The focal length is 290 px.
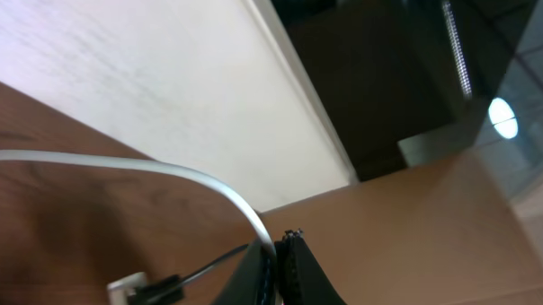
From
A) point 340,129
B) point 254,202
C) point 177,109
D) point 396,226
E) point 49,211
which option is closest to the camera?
point 49,211

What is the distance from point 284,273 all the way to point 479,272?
941mm

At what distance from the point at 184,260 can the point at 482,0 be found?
30.75 inches

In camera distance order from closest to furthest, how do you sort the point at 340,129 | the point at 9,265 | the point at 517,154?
the point at 9,265, the point at 340,129, the point at 517,154

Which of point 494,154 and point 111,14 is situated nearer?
point 111,14

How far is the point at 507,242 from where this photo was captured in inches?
30.51

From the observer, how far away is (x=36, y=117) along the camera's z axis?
1.452 ft

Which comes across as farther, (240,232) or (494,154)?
(494,154)

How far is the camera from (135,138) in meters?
0.584

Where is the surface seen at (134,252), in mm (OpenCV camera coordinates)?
(-244, 179, 526)

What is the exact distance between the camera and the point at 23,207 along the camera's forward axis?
38.7 centimetres

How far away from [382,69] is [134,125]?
1.711 feet

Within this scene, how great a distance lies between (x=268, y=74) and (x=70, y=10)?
276 mm

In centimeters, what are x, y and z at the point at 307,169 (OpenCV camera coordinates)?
(10.5, 5.1, 86.1)

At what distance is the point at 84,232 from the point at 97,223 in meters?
0.027

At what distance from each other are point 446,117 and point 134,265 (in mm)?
881

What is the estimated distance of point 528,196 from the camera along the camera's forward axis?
1.822 meters

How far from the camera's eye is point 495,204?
815 millimetres

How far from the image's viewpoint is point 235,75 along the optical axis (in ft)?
1.578

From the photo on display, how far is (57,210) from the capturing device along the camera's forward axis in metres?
0.427

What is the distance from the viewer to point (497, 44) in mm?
617

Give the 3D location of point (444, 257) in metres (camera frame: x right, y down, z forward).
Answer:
(0.496, 0.303, 0.821)
